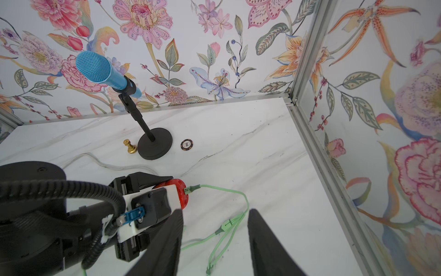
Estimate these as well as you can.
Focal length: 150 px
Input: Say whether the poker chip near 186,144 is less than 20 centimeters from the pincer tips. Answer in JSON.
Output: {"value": false}
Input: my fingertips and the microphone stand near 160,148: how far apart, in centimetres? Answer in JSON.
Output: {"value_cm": 42.4}
